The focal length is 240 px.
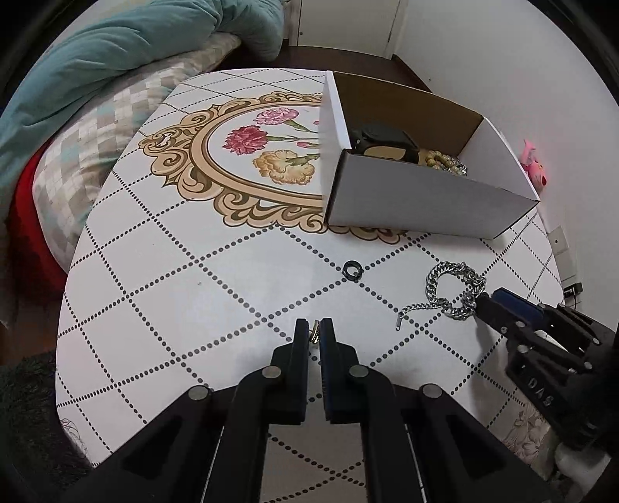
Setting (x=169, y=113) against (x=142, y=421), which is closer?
(x=142, y=421)

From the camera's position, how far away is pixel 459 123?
7.38 inches

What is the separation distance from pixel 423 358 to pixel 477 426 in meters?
0.102

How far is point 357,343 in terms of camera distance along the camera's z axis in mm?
142

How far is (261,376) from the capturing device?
76mm

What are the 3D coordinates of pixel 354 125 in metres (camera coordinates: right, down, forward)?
(0.043, -0.138, 0.206)

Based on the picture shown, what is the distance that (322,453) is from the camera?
0.112 metres

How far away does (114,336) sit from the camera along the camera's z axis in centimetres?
12.2

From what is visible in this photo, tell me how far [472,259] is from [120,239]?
307mm

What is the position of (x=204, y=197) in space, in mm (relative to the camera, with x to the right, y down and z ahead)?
(-87, -53, 174)

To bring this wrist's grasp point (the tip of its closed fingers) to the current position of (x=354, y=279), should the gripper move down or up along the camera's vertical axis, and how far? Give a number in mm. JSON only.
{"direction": "up", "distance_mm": 23}

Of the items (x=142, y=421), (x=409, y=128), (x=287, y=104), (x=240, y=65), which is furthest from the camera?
(x=240, y=65)

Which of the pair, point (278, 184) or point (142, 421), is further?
point (278, 184)

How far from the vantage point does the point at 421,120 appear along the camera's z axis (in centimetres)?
19.3

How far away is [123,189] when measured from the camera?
0.170 m

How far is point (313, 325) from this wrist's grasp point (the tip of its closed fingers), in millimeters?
14

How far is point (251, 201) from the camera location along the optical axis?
0.577 ft

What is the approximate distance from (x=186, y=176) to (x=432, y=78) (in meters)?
1.713

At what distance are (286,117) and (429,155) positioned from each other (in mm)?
161

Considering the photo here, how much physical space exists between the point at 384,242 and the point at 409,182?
0.057m

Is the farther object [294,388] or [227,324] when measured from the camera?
[227,324]

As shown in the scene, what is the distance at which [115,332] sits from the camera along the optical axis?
0.405ft

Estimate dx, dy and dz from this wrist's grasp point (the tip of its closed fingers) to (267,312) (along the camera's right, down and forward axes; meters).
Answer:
(-0.028, -0.004, 0.014)

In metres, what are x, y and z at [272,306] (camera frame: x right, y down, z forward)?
(-0.025, 0.027, 0.146)

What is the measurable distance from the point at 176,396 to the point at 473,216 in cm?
25.0

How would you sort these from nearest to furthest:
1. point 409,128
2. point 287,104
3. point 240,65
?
point 409,128 < point 287,104 < point 240,65

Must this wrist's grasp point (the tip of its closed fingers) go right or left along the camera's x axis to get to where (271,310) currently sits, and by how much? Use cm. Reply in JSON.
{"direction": "left", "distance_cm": 2.5}
